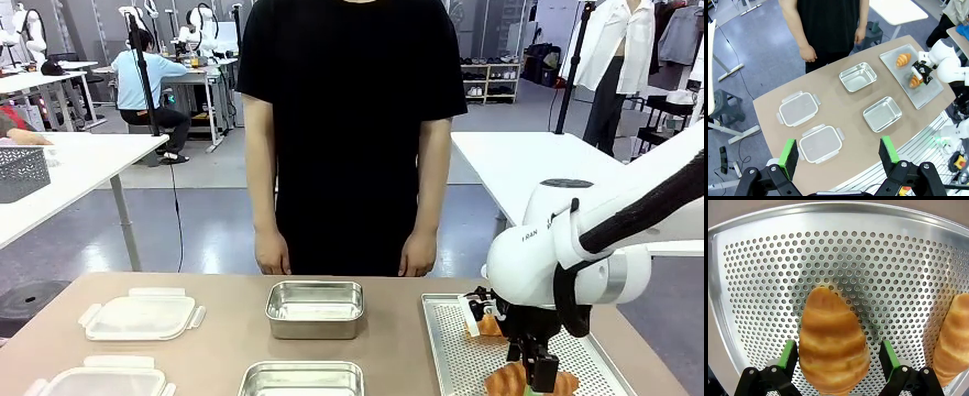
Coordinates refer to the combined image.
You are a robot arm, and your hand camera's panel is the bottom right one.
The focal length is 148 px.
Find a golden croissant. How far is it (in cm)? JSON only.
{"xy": [832, 351], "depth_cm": 11.2}
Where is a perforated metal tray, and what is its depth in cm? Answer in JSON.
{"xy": [891, 261], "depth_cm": 12.7}
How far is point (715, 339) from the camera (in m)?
0.17
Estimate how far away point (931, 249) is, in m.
0.12
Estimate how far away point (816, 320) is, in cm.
11.3
